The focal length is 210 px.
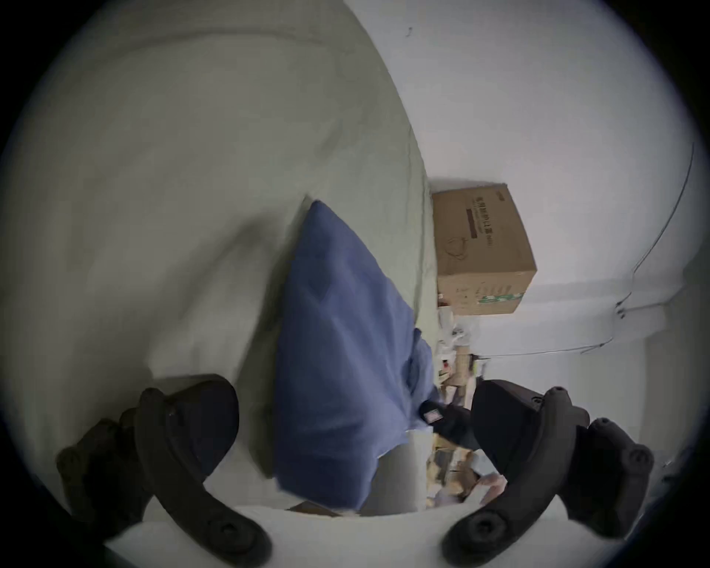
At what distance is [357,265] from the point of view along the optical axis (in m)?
0.123

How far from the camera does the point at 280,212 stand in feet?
0.360

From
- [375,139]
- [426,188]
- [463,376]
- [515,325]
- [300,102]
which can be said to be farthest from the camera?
[515,325]

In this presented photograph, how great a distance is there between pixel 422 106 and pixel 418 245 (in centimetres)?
77.0

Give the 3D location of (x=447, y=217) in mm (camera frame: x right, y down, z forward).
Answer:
(502, -366, 1041)

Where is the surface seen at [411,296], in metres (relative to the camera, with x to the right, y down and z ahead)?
(0.108, 0.023, 0.395)

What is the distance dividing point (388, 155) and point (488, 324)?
2431 millimetres

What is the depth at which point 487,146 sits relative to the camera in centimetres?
79.5

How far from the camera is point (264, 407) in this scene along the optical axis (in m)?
0.090

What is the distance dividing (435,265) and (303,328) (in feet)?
2.909

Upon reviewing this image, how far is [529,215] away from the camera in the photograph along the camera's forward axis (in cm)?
109.6

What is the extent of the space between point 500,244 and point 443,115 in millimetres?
680

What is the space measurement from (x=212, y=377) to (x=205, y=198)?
74mm

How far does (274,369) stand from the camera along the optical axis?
0.100 m

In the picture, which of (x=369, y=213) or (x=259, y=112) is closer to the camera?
(x=259, y=112)

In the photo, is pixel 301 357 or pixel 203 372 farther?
pixel 301 357

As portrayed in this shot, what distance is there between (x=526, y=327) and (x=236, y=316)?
2990 mm

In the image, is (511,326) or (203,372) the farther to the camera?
(511,326)

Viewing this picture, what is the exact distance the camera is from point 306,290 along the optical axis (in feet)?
0.348

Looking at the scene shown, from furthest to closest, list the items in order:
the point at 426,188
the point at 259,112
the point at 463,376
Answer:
the point at 463,376 > the point at 426,188 > the point at 259,112

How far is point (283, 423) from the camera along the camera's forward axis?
0.084 m

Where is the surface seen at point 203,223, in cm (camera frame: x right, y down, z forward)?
(-6.2, -2.5, 7.0)

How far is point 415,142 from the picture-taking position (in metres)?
0.808
